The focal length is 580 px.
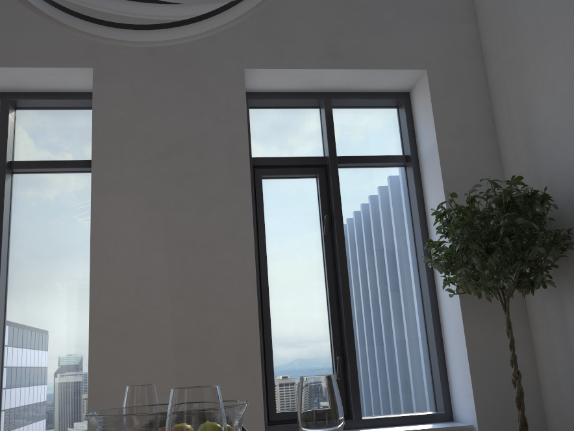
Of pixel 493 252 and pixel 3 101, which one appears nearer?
pixel 493 252

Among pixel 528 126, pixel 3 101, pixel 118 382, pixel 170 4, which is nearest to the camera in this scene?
pixel 170 4

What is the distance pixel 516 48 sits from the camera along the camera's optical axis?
3820 millimetres

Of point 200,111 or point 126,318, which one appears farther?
point 200,111

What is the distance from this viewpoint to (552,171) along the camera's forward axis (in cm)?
348

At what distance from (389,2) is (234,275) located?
231cm

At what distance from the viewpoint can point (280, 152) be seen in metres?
4.31

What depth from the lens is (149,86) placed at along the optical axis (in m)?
3.79

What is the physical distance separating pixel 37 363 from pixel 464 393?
9.02 feet

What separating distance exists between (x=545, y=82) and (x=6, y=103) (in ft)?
11.6

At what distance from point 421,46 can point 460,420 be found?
8.48ft

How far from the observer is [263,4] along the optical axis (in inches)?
60.3

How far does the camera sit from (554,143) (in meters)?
3.45

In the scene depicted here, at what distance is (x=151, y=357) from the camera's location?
334 cm

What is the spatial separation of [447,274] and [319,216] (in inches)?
47.5

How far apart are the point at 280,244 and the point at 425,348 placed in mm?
1257

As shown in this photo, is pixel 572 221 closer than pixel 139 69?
Yes

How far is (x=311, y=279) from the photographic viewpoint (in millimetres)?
4084

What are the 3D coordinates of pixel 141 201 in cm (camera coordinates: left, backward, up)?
(91, -358, 9)

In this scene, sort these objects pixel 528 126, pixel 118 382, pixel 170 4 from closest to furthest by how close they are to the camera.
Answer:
pixel 170 4 → pixel 118 382 → pixel 528 126

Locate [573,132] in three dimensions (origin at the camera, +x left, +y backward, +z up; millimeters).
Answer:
(-1605, -3279, 462)

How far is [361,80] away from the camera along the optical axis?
423 cm

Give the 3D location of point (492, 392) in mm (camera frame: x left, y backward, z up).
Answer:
(-1271, -3590, -1097)
